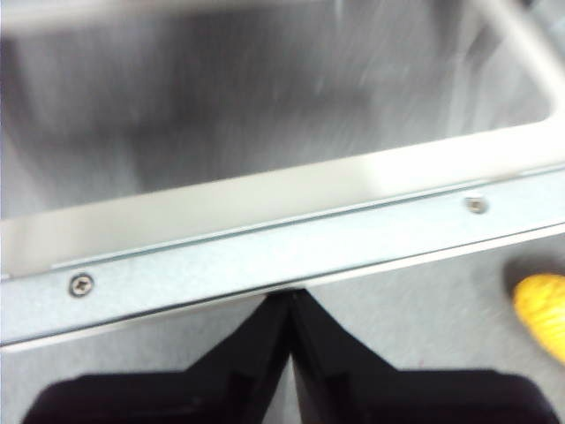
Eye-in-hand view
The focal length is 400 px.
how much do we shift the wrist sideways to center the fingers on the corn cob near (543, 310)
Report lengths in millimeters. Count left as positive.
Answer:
-151
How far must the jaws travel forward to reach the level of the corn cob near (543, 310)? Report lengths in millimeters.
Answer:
100
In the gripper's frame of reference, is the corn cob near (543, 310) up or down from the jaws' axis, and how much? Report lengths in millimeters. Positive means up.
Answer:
-68
